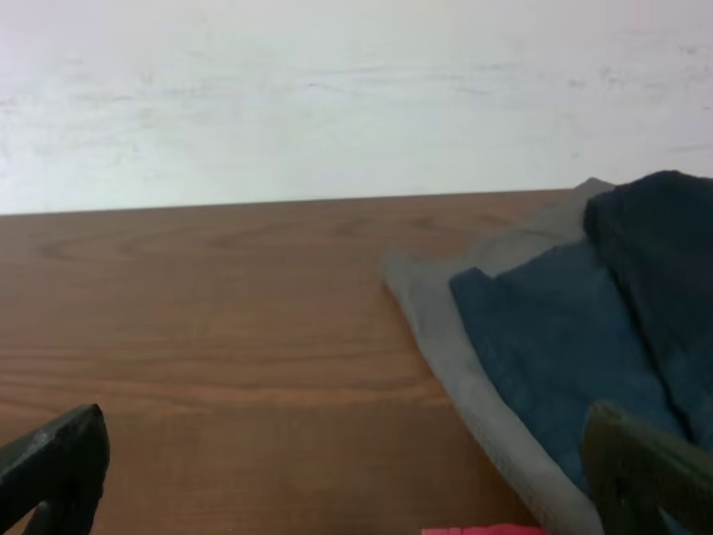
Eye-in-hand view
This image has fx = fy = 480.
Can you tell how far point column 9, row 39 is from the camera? Along the camera's viewing axis, point column 9, row 39 is 506 millimeters out.
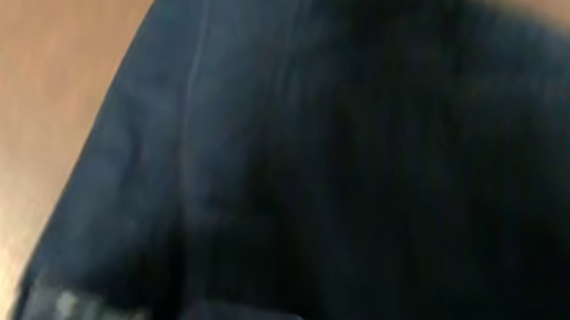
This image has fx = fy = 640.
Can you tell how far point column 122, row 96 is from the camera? Along the camera's viewing axis, point column 122, row 96 is 268 millimeters out.
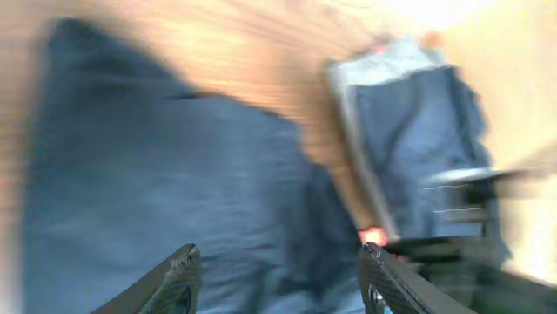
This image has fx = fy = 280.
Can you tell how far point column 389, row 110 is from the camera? Along the camera's viewing axis, point column 389, row 110 is 482 millimeters out.
